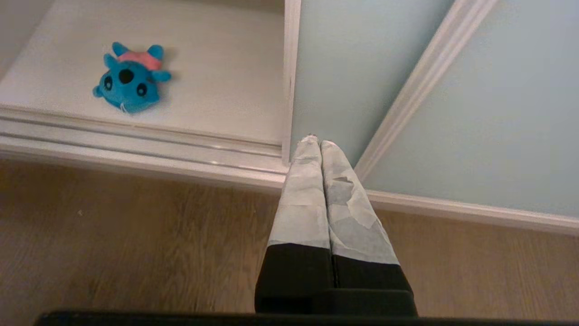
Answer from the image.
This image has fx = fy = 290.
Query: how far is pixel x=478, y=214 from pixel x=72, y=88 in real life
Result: about 994 millimetres
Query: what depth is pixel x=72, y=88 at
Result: about 704 millimetres
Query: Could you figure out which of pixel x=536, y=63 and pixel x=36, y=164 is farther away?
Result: pixel x=36, y=164
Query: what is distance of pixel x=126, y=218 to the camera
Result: about 664 millimetres
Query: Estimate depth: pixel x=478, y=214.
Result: about 644 millimetres
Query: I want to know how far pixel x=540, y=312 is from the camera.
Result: about 639 millimetres
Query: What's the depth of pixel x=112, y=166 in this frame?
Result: about 691 millimetres
